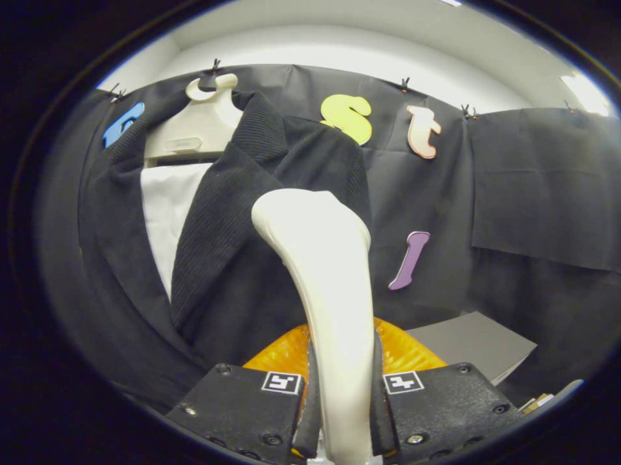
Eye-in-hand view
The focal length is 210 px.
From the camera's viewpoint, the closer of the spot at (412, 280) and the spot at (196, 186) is the spot at (196, 186).
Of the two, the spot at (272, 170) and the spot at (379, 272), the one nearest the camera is the spot at (272, 170).
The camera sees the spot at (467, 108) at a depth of 65.0 centimetres.
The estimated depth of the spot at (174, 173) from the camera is 17.6 centimetres.
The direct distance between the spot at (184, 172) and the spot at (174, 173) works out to 1.2 centimetres.
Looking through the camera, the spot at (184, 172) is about 17.8 centimetres away.
